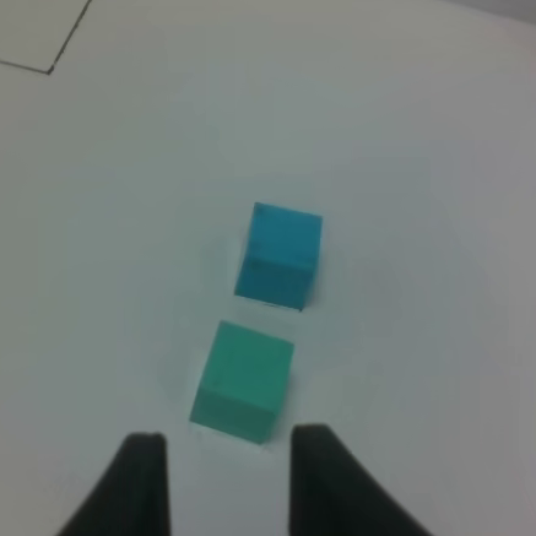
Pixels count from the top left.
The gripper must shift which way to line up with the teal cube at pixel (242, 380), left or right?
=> right
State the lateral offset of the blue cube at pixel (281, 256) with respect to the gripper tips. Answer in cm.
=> right by 5cm
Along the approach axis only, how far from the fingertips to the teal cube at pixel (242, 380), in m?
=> 0.21m
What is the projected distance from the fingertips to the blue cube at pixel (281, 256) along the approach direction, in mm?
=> 281mm
